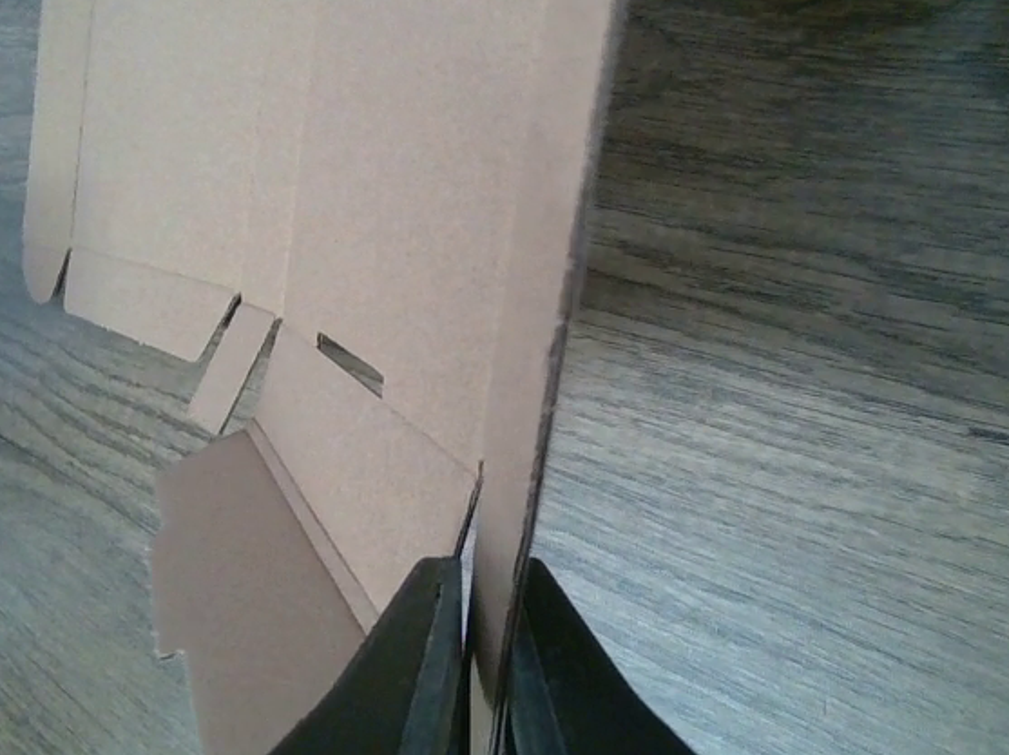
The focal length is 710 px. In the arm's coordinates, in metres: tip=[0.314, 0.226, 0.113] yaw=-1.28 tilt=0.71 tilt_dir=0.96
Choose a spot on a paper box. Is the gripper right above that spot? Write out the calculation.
Paper box: pixel (316, 120)
Spot straight below the gripper: (662, 513)
Offset right in the image ~ -0.112 m
Offset up in the image ~ 0.125 m
Image right, in the arm's axes = (cos(yaw), sin(yaw)) = (cos(-1.28), sin(-1.28)) = (0.287, -0.958)
Image up, in the arm's axes = (-sin(yaw), cos(yaw)) = (0.958, 0.287)
Move = offset right * image right + offset up * image up = -0.112 * (0.287, -0.958) + 0.125 * (0.958, 0.287) = (0.088, 0.143) m
New position = tip + move = (0.314, 0.226) + (0.088, 0.143) = (0.402, 0.369) m
Distance to move = sqrt(0.088**2 + 0.143**2) = 0.168 m
Lined up (within 0.02 m)? 0.168 >= 0.02, so no
